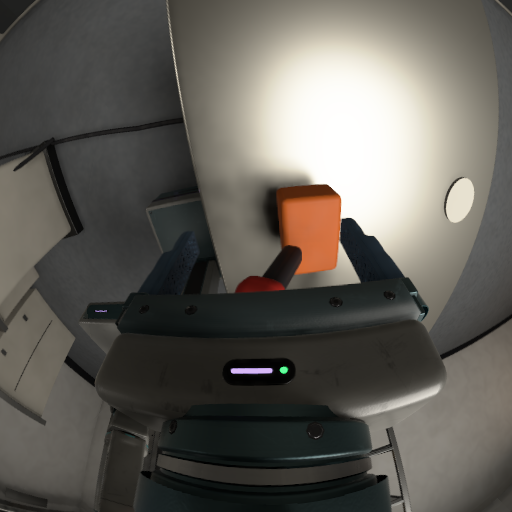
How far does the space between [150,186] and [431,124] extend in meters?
1.297

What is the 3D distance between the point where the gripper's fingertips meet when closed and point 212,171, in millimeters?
204

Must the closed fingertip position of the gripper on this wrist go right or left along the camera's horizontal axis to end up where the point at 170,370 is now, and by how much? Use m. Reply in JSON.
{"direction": "left", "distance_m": 0.033}

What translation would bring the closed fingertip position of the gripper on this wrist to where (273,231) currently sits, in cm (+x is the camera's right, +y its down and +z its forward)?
(2.2, -2.7, 21.4)

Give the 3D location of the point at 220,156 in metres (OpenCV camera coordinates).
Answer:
(-0.053, -0.149, 0.302)

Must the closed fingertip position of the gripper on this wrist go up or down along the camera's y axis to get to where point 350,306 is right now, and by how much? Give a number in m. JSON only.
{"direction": "down", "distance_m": 0.032}

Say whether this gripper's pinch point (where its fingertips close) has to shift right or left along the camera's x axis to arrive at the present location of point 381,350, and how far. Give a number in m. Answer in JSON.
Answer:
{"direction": "right", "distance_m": 0.026}

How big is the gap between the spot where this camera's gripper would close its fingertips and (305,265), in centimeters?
16.0

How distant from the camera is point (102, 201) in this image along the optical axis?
3.800ft

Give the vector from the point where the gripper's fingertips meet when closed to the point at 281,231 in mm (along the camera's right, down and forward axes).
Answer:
(27, -18, 139)

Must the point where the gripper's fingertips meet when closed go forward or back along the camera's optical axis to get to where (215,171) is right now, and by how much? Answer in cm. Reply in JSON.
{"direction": "forward", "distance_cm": 15.2}

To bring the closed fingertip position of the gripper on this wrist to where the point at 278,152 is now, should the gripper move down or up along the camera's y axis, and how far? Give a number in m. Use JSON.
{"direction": "up", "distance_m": 0.139}

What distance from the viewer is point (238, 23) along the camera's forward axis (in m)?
0.182

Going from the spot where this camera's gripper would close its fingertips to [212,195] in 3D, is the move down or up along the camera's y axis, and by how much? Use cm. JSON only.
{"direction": "up", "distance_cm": 8.1}

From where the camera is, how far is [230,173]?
1.043 feet

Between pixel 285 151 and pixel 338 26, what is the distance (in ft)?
0.768

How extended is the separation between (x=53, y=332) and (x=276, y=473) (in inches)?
123.45

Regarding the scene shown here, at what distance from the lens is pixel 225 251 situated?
1.305 feet

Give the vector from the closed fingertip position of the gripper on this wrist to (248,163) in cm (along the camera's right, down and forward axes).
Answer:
(-2.0, -12.4, 14.7)

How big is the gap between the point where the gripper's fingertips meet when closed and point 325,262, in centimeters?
17.2
